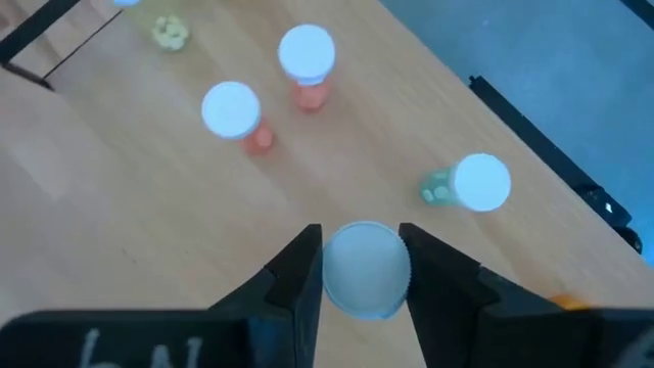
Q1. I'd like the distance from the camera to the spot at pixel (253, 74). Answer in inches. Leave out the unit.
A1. 8.3

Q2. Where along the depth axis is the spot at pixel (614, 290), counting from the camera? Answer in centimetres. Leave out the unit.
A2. 20.4

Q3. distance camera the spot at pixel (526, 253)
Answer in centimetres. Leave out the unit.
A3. 20.7

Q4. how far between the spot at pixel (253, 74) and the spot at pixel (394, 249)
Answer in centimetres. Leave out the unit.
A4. 16.4

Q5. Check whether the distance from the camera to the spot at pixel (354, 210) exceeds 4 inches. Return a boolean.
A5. True

